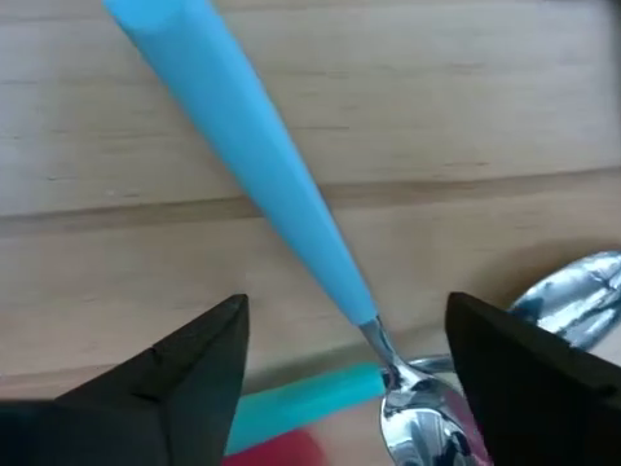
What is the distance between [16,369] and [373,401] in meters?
0.109

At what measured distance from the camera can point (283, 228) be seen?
9.2cm

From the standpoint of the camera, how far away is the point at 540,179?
4.12 inches

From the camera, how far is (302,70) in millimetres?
85

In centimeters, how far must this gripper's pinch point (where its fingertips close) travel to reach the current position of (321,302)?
1.1

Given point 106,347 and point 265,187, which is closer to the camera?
point 265,187

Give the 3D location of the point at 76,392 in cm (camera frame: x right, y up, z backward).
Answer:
(-3.4, -2.3, -6.0)

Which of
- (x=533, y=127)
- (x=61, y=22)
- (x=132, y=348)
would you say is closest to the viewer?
(x=61, y=22)

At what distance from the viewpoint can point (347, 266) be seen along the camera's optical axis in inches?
3.98

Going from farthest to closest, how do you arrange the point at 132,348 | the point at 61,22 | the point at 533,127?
the point at 132,348 > the point at 533,127 > the point at 61,22

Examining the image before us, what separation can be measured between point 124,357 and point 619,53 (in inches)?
5.70

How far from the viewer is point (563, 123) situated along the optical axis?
97 millimetres

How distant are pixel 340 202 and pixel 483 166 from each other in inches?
1.39

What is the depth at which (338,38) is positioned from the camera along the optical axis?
0.083 m

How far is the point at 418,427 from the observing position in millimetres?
119

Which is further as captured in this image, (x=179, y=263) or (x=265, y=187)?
(x=179, y=263)

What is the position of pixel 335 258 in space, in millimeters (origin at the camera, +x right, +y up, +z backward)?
(6, -6, -99)

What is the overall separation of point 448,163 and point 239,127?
0.167ft

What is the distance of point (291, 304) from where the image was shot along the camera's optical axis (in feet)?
0.381

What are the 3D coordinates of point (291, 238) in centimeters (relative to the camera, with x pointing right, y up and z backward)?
(-0.4, -0.1, -9.4)

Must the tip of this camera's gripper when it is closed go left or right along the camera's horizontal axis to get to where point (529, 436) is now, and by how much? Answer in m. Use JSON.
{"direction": "right", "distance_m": 0.028}

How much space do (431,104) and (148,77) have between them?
5.9cm

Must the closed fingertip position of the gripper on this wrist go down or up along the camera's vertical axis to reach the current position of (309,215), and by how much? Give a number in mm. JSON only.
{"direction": "up", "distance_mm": 24}

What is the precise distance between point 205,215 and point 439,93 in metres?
0.060

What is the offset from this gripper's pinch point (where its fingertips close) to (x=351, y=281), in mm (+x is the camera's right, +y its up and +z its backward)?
(0, 8, 7)

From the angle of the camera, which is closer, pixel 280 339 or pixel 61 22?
pixel 61 22

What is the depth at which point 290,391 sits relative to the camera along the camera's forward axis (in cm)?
12.3
